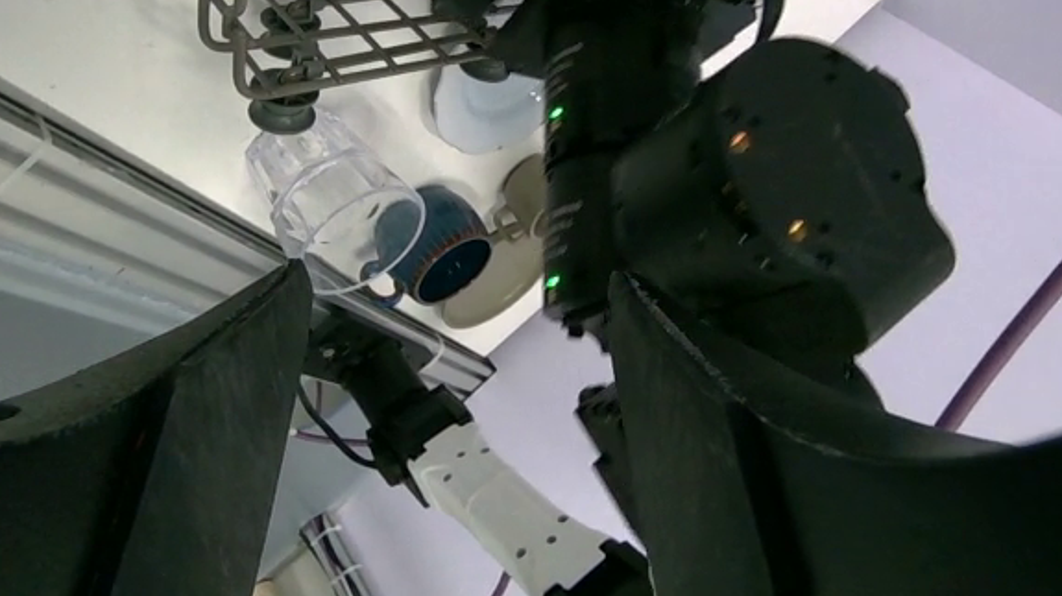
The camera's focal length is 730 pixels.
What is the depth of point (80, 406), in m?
0.076
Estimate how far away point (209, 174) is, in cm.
43.4
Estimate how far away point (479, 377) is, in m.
0.940
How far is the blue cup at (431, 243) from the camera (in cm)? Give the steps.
Real span ≈ 8.1 cm
Edges: (389, 272), (476, 213)
Apparent span = √((476 − 389)² + (272 − 213)²) = 105 px
Distance = focal length × real span / apparent span = 730 × 8.1 / 105 = 56.3 cm
